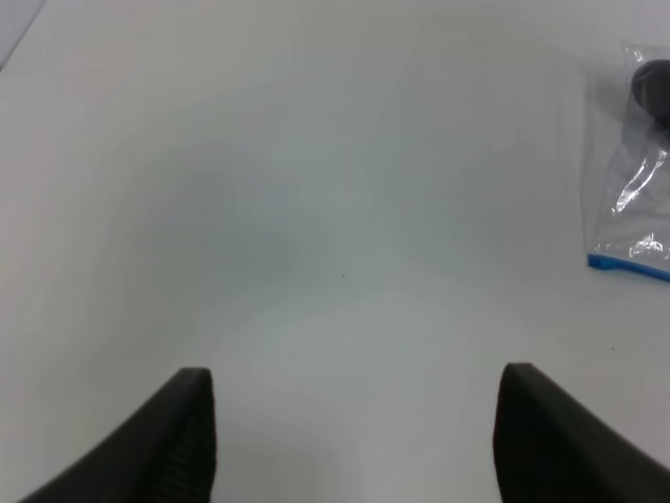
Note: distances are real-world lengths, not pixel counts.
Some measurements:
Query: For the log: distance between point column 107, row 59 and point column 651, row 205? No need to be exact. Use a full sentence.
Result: The Euclidean distance from point column 107, row 59 to point column 651, row 205 measures 45 centimeters.
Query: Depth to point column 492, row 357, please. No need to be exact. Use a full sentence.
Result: The depth of point column 492, row 357 is 39 centimeters.
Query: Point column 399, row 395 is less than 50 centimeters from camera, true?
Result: Yes
